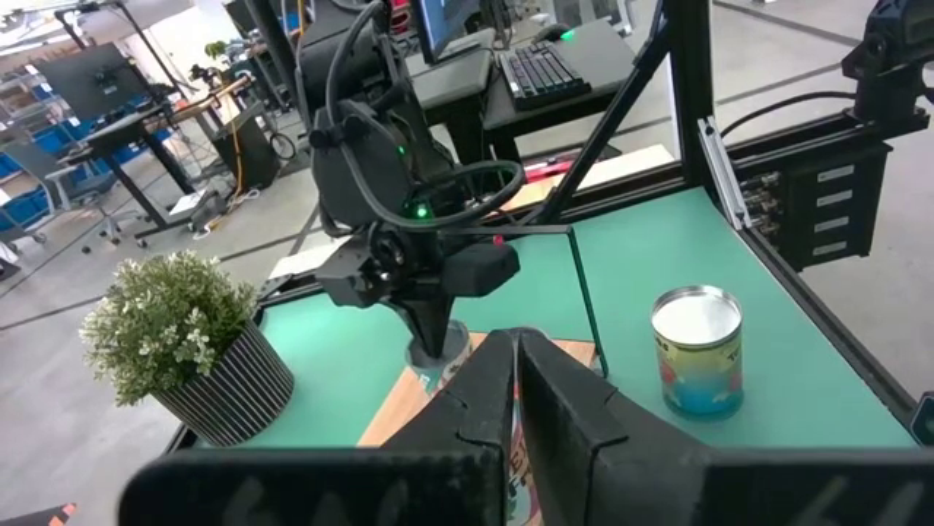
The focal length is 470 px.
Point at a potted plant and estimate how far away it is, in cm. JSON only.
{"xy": [180, 349], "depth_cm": 48.1}
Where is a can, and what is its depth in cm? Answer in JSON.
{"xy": [695, 311], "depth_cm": 37.5}
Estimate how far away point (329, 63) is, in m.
0.349
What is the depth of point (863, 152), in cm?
62.1
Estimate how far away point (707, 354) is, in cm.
35.5
